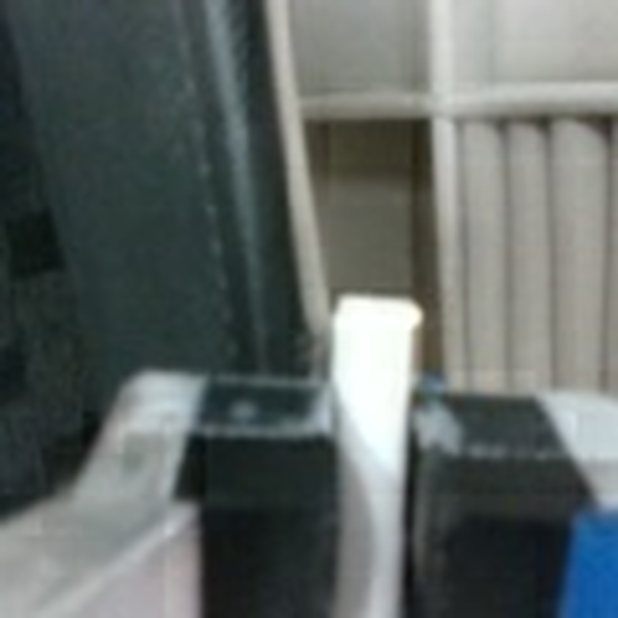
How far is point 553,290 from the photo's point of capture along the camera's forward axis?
6.11 inches

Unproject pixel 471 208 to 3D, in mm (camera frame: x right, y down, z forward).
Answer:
(28, -25, 159)

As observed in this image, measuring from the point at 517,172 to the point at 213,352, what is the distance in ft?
0.224

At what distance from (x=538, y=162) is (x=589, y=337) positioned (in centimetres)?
3.6

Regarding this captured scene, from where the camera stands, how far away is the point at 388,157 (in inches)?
7.47

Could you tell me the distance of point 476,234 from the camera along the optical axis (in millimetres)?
159

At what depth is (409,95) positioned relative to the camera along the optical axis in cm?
16.2

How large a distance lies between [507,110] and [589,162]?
0.019m

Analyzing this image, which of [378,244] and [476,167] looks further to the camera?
[378,244]

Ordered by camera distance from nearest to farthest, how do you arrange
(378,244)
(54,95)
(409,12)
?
(54,95)
(409,12)
(378,244)

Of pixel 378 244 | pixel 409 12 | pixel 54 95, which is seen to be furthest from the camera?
pixel 378 244

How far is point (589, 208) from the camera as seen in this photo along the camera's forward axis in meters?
0.146

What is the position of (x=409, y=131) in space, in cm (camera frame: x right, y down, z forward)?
(1.8, -4.8, 18.4)

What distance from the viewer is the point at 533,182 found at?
0.151m

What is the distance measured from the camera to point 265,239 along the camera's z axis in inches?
5.59

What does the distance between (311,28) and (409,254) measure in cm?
5.8

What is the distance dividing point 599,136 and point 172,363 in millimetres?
89

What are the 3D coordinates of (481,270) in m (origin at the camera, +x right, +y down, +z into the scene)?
(0.030, -0.013, 0.161)

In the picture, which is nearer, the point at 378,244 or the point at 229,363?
the point at 229,363

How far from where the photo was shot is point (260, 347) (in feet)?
0.474

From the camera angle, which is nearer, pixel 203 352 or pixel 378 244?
pixel 203 352

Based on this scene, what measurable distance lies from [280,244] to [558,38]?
68 mm

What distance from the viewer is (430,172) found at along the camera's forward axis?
0.181 m
